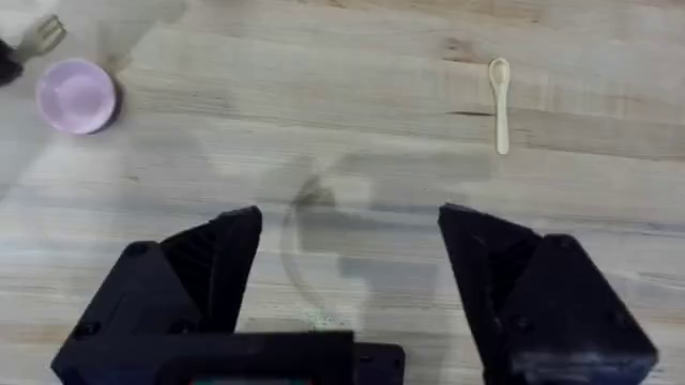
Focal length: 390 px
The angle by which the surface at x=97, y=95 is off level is 8 deg.
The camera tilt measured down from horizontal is 85 deg.
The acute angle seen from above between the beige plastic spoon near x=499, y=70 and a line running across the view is 90 deg.
